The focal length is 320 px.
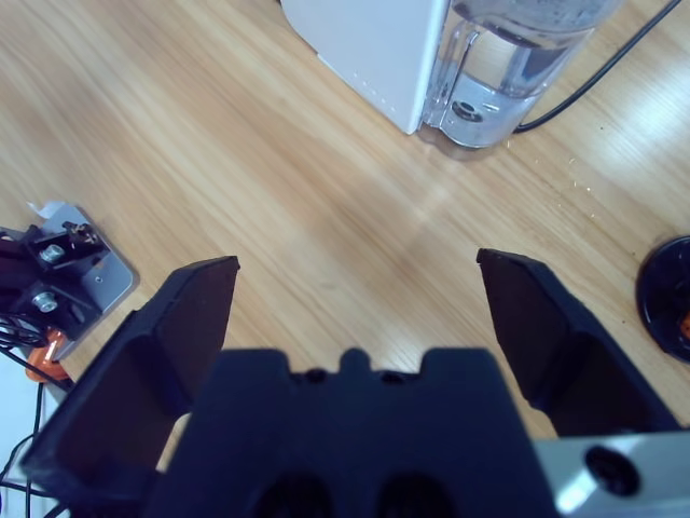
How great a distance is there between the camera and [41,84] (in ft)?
1.087

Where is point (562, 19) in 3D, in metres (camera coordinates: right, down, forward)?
(0.096, -0.117, 0.144)

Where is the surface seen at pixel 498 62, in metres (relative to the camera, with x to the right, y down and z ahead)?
(0.084, -0.124, 0.185)

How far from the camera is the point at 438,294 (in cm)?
28.1

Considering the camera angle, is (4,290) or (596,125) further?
(596,125)

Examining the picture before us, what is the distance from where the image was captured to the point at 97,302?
28.7 cm

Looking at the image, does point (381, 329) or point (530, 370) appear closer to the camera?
point (530, 370)

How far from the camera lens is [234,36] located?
324mm

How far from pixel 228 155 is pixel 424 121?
7.33 inches

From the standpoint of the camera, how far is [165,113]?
1.041ft

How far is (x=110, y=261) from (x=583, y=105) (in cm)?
46.2

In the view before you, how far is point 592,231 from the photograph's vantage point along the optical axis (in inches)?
11.04

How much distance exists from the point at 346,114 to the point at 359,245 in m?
0.128

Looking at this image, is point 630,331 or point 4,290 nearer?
point 4,290

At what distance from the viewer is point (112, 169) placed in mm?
313

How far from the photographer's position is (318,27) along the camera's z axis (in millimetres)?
276

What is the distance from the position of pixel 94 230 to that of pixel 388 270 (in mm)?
276

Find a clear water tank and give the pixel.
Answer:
[518, 65]
